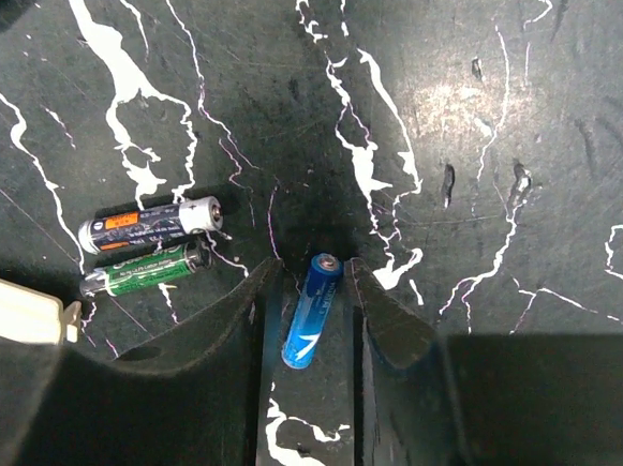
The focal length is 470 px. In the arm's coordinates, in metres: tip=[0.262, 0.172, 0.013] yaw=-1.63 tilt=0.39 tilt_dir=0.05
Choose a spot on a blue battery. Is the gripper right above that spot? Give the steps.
Blue battery: at (308, 317)
Spot straight below the gripper: (309, 268)
Offset right in the picture: about -0.001 m
Offset up in the picture: about -0.014 m
Picture right, in the arm's axes = (cos(yaw), sin(yaw)) = (cos(-1.63), sin(-1.63)) = (-0.059, -0.998)
Picture up, in the arm's axes = (-sin(yaw), cos(yaw)) = (0.998, -0.059)
Move = offset right * picture right + offset up * picture up = -0.001 * (-0.059, -0.998) + (-0.014) * (0.998, -0.059) = (-0.014, 0.002) m
Target = tip + move = (0.262, 0.172) + (-0.014, 0.002) = (0.248, 0.174) m
Distance to move = sqrt((-0.014)^2 + 0.002^2) = 0.014 m
Lined up (within 0.02 m)? 0.014 < 0.02, so yes
